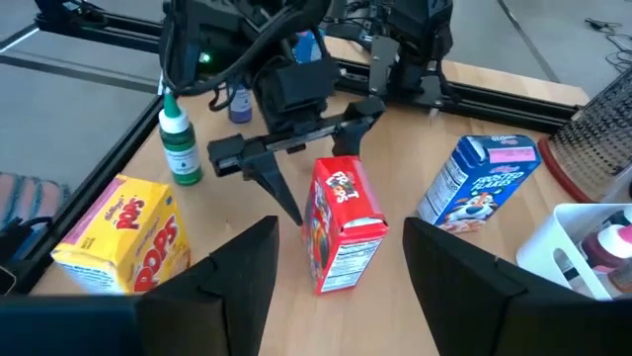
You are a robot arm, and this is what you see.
Query: Suppose another picture is butted against this photo's left edge. Is the yellow box located at (124, 237) nearer that shared border than the opposite edge? Format: JSON
Result: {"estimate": "yes"}
Query: If a pan meant to centre the yellow box located at (124, 237) went the right way but far too far, which edge of the view would the yellow box located at (124, 237) drift toward, right or left? Format: JSON
Result: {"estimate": "right"}
